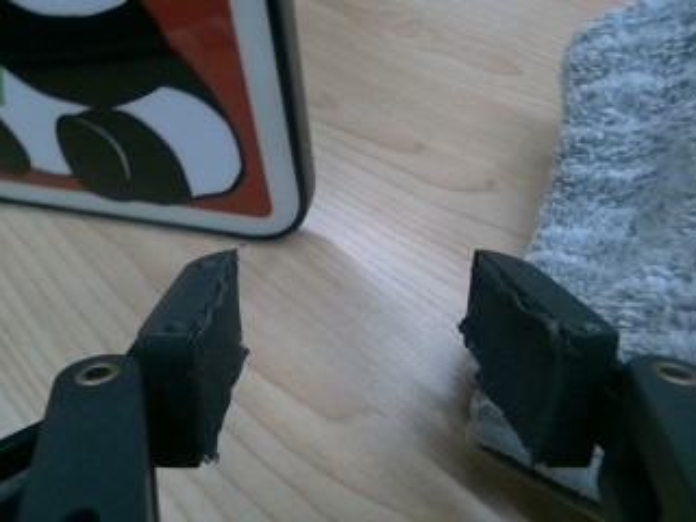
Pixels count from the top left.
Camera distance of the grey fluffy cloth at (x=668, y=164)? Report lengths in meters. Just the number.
0.14
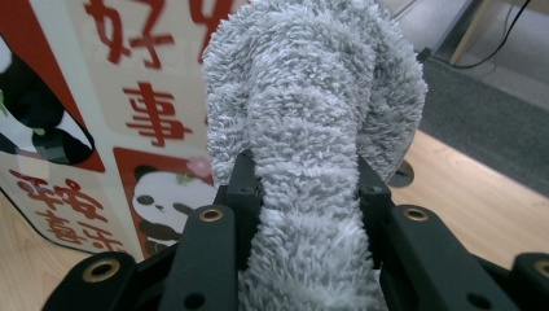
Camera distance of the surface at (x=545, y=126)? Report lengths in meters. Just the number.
1.19
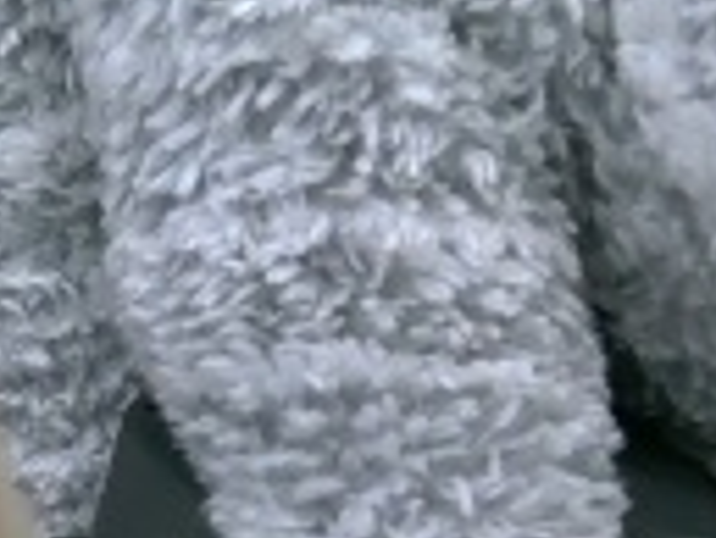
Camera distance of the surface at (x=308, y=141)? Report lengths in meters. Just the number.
0.08
